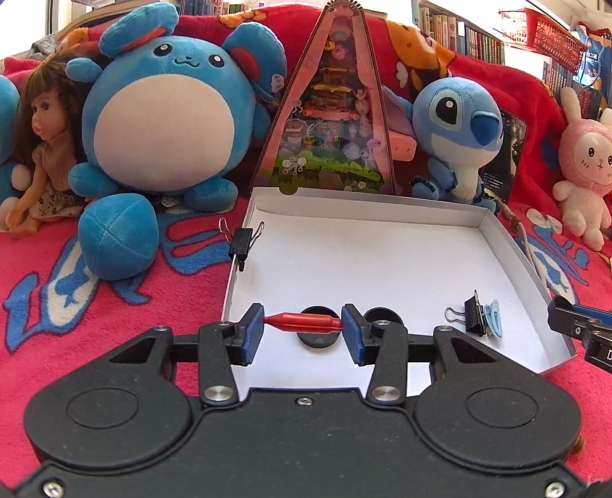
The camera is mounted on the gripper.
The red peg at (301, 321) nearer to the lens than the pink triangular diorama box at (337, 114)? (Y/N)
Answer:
Y
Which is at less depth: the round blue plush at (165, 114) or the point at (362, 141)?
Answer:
round blue plush at (165, 114)
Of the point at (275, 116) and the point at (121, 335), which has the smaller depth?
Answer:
point at (121, 335)
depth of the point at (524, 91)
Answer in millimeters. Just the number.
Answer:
347
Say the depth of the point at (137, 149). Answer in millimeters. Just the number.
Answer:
231
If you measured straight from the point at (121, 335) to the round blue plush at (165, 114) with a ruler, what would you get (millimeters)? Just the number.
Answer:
197
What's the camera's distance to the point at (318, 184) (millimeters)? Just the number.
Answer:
342
